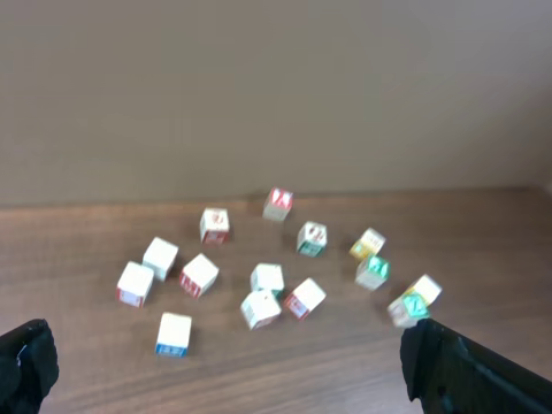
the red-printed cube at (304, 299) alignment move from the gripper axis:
Right 7.9 cm, then down 21.2 cm
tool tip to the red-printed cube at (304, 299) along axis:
27.0 cm
